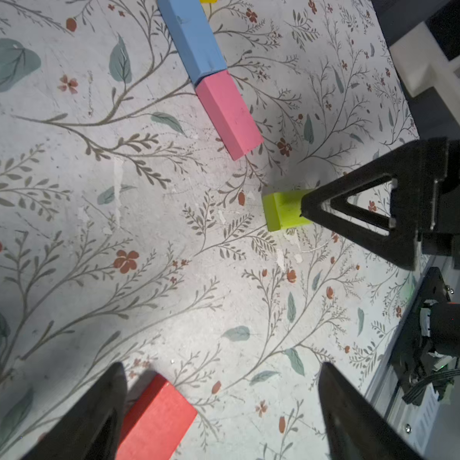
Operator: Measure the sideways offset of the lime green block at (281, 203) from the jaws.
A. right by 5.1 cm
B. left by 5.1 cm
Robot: A
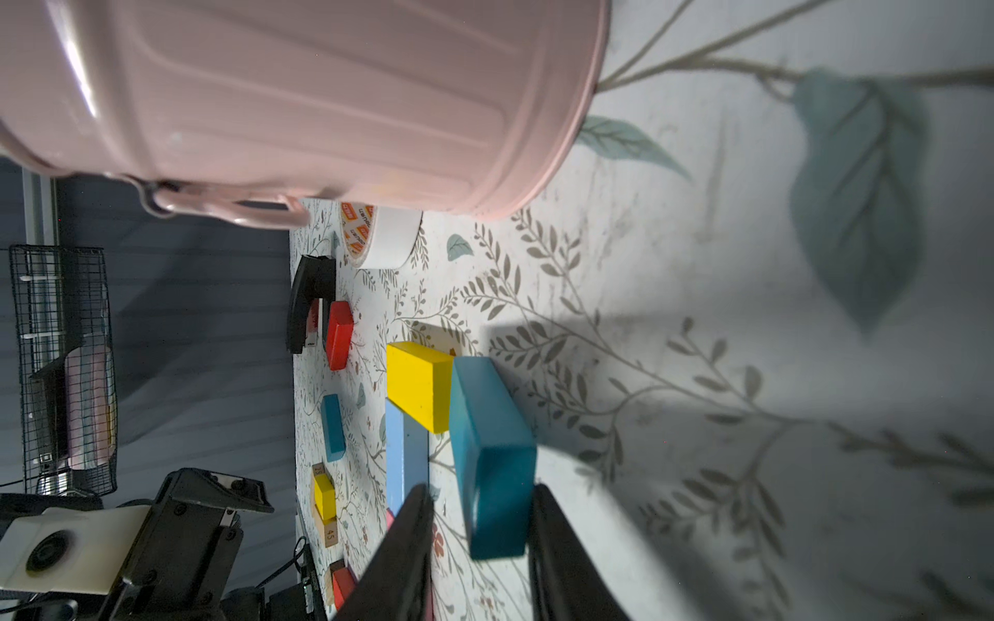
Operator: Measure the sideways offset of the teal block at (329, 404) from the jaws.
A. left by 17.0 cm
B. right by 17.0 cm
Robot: A
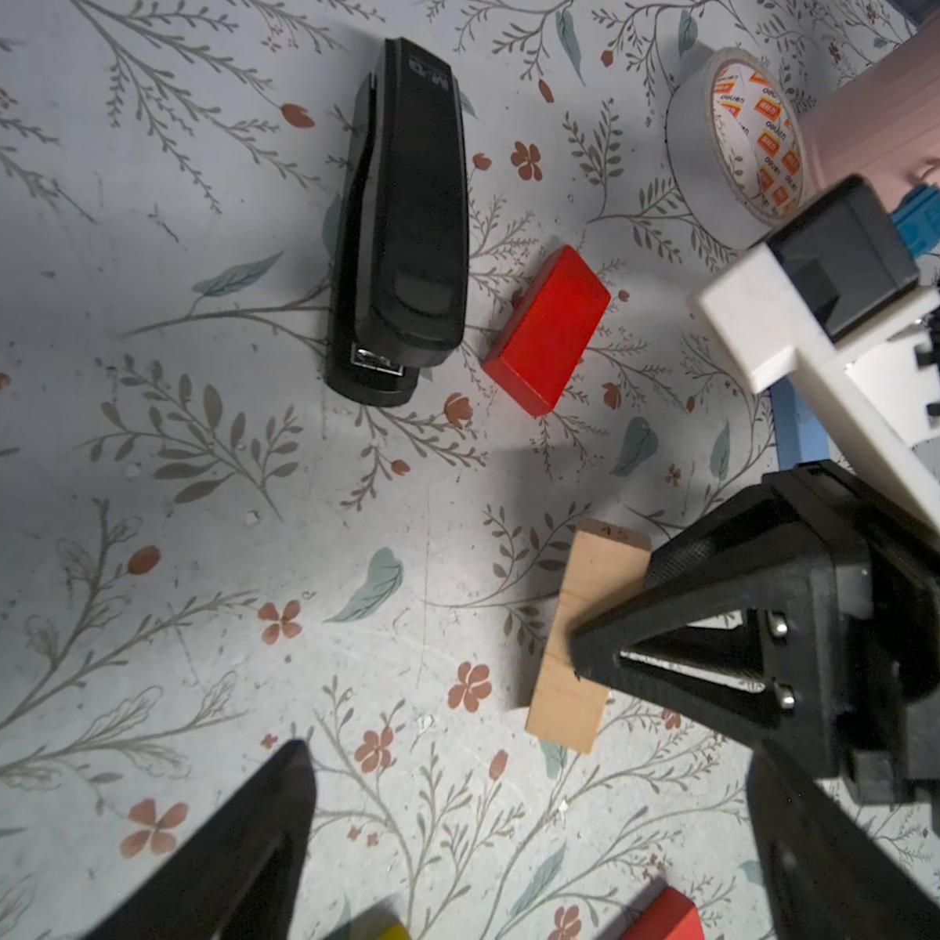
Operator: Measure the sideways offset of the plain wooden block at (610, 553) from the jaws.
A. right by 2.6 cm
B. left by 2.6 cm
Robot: A
